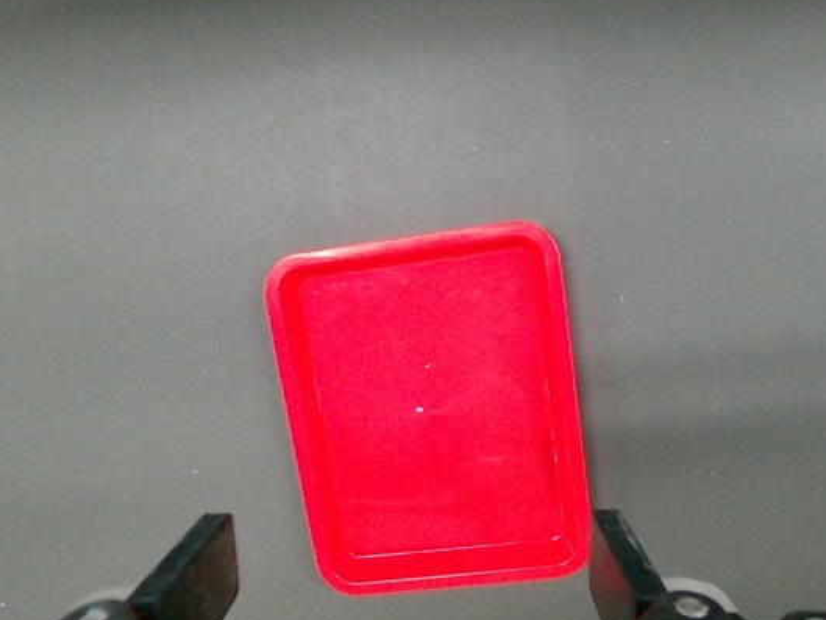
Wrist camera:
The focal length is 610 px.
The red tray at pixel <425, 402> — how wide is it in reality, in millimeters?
About 271 mm.
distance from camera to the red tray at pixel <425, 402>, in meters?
About 0.576 m.
